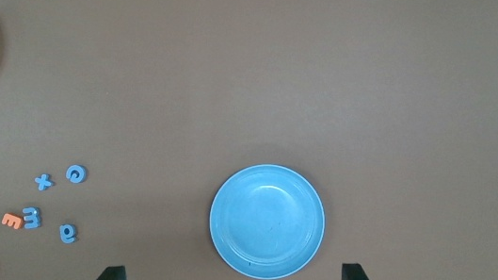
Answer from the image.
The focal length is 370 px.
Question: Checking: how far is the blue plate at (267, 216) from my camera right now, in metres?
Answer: 0.646 m

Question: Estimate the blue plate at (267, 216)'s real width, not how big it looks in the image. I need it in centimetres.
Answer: 19.7 cm

